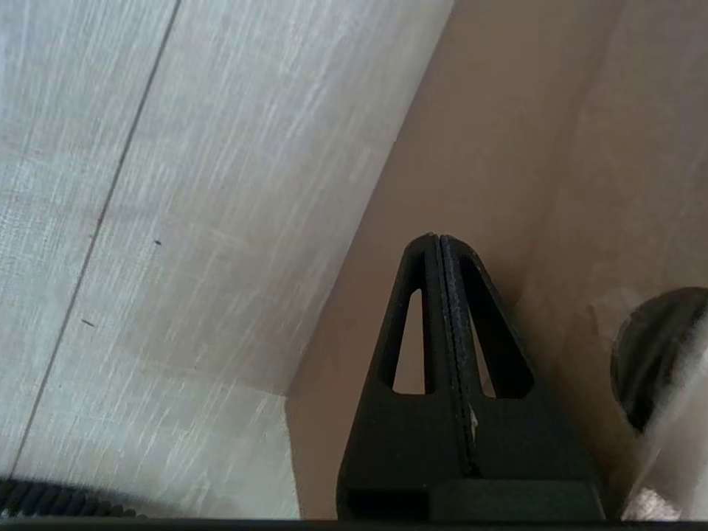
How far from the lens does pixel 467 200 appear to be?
0.472ft

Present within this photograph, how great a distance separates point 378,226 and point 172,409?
145 millimetres

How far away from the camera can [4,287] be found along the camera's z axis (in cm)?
20.2

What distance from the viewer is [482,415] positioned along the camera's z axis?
0.08m

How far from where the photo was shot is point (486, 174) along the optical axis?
5.42 inches

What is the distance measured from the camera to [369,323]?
190 mm

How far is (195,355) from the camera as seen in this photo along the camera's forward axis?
239 millimetres

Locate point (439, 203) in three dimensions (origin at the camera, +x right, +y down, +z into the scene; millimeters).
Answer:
(29, -21, 161)

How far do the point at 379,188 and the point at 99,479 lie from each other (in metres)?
0.21

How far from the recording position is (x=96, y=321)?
21.8 cm

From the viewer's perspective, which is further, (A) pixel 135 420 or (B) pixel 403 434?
(A) pixel 135 420

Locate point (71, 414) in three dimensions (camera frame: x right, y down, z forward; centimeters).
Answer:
(-13.3, 7.1, 23.7)

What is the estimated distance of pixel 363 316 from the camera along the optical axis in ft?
0.64

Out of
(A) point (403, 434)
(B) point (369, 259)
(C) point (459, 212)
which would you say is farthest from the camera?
(B) point (369, 259)

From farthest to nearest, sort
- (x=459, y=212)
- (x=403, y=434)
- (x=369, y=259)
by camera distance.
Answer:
1. (x=369, y=259)
2. (x=459, y=212)
3. (x=403, y=434)

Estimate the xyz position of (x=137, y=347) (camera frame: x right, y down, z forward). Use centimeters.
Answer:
(-9.9, 3.8, 22.9)

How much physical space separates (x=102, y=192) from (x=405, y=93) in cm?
12.5

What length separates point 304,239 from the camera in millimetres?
224

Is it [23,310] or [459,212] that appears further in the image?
[23,310]

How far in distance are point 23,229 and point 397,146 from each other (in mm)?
149

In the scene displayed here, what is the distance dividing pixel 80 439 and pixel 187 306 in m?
0.09

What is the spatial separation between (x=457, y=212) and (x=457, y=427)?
0.282 ft
